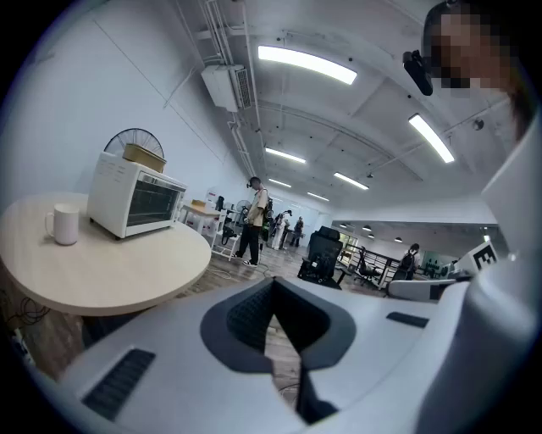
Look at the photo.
- Find out if the person at 251,221 is farther than 5m from the camera
(yes/no)
- no
- What's the length of the vector from the person at 251,221 to the spot at pixel 297,266?
- about 1.81m
- How far is it from the spot at pixel 195,113 over to the spot at pixel 229,201?
- about 3.84m
